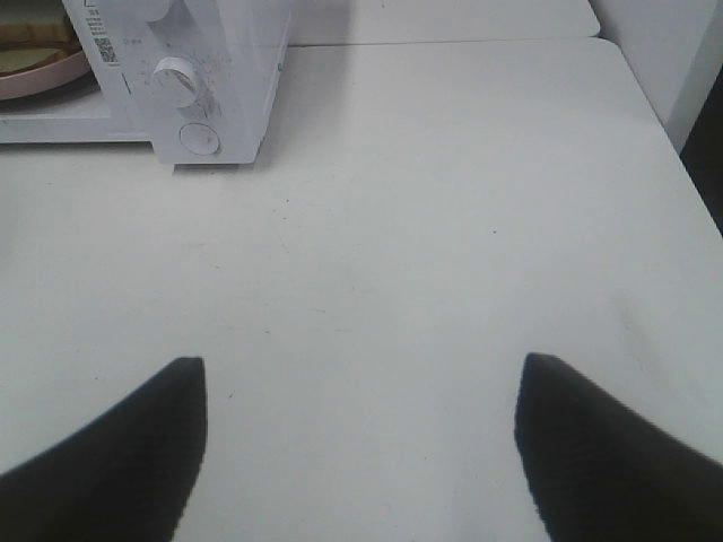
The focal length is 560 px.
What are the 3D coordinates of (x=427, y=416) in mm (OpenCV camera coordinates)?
(44, 111, 377)

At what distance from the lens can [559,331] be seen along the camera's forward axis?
0.42 m

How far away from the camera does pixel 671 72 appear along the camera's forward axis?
560mm

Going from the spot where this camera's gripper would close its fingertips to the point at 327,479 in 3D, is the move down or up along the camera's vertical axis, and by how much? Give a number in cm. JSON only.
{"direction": "down", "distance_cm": 11.2}

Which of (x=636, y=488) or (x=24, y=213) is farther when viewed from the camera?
(x=24, y=213)

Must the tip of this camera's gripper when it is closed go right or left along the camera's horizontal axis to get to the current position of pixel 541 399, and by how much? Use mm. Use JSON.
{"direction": "right", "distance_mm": 34}

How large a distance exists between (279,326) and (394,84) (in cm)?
34.1

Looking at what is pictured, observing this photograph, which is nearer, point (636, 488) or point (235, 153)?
point (636, 488)

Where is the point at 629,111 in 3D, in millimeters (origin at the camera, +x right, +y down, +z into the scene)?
(280, -144, 592)

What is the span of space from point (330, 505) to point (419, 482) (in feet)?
0.18

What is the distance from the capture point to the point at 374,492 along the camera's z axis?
0.35 metres

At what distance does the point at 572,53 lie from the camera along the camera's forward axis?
0.67 meters

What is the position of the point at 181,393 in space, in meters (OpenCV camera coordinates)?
(-0.032, 0.026, 0.102)

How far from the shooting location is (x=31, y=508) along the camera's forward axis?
0.214ft

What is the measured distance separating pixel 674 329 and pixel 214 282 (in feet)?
1.16

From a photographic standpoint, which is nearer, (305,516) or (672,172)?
(305,516)

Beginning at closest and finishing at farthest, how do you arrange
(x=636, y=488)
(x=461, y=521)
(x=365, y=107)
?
(x=636, y=488) → (x=461, y=521) → (x=365, y=107)

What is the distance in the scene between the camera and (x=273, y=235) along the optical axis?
49.5 centimetres

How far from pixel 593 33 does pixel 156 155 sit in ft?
1.74

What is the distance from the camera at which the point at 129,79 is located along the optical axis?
47.1cm

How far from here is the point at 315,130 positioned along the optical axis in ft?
1.94

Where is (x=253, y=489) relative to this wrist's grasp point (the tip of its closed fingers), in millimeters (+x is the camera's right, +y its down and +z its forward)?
(-67, 117, 231)

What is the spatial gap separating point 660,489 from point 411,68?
25.15 inches

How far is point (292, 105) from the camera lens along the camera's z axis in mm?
623

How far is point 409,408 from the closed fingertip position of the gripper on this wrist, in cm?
27.3

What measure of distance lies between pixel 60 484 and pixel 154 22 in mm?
429

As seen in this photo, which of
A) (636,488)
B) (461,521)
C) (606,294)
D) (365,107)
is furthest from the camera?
(365,107)
